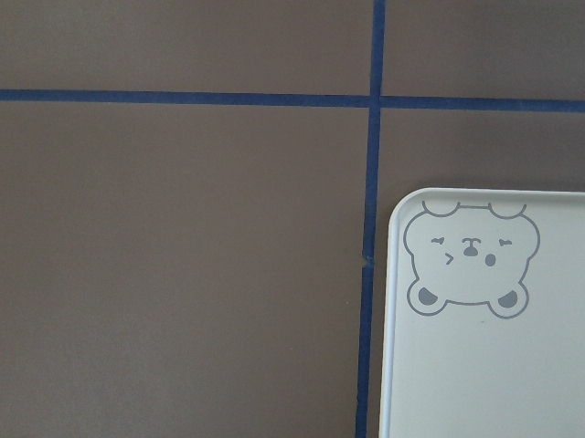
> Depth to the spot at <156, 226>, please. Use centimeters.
37.2
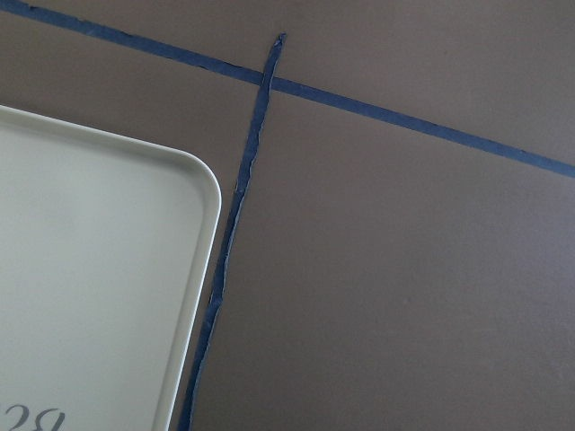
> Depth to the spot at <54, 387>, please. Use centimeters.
26.8
